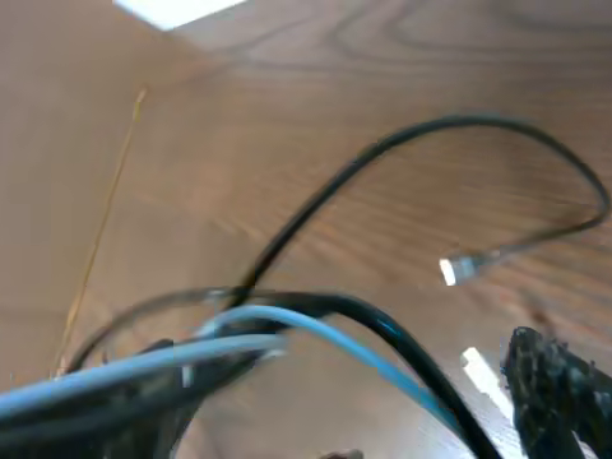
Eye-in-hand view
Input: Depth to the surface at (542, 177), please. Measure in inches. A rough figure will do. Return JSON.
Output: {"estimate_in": 11}
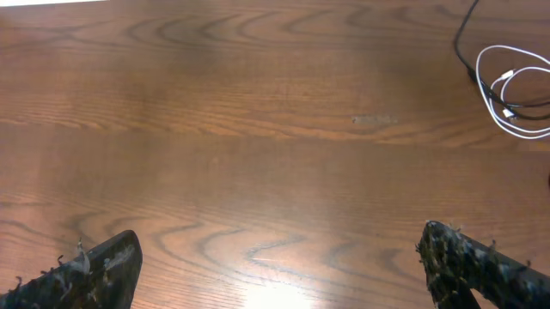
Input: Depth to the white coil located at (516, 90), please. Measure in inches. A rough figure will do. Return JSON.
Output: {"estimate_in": 19}
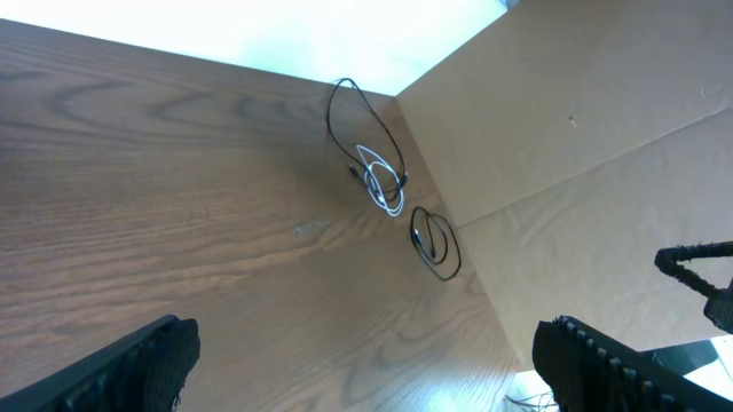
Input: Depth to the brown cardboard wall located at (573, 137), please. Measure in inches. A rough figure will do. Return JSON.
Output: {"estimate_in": 33}
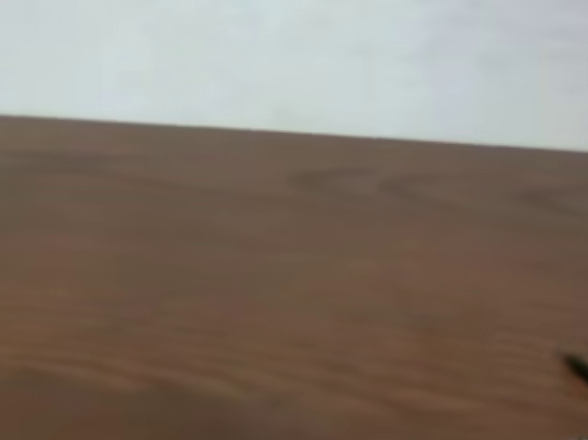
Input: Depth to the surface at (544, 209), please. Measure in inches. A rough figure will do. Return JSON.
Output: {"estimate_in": 20}
